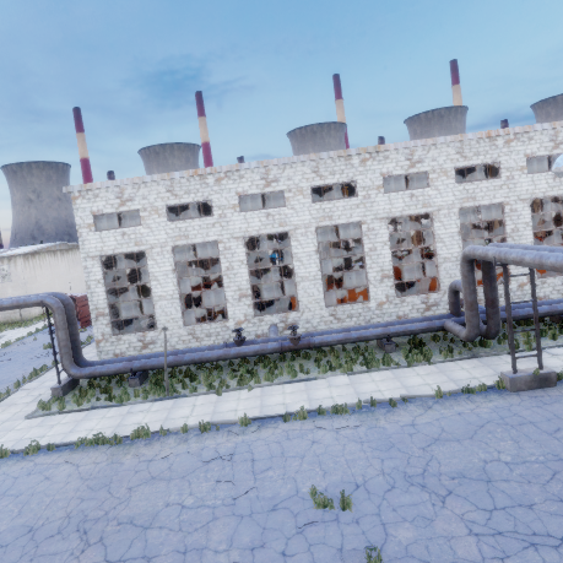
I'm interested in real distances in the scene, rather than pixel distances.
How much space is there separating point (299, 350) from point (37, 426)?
489 inches

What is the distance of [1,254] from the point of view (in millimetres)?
45059

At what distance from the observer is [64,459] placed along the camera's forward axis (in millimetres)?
14653

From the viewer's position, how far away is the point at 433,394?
15.6 meters

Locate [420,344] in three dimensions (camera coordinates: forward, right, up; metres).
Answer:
(21.03, 7.27, -3.20)

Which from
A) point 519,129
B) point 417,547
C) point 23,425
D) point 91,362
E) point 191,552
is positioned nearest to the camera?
point 417,547

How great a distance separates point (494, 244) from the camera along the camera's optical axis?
16603 millimetres

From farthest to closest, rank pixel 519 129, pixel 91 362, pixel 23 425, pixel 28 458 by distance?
1. pixel 519 129
2. pixel 91 362
3. pixel 23 425
4. pixel 28 458

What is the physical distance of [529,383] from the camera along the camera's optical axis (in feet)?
49.6

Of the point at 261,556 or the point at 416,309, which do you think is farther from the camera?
the point at 416,309

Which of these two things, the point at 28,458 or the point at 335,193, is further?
the point at 335,193

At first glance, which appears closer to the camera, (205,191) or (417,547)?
(417,547)

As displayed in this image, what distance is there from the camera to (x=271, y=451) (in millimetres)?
13400

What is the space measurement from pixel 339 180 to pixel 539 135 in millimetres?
12675

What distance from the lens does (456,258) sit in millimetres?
24737

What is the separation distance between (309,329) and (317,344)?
4.47 m

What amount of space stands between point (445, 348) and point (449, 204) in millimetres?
9316

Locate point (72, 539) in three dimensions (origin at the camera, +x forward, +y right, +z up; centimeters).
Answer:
(1069, -540, -662)

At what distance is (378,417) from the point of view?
1465 cm

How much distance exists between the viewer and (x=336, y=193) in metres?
27.1

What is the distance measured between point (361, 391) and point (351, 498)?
6.61 meters

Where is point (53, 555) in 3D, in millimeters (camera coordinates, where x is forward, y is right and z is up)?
(10247, -5654, -6720)

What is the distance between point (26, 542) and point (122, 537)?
2.64 metres
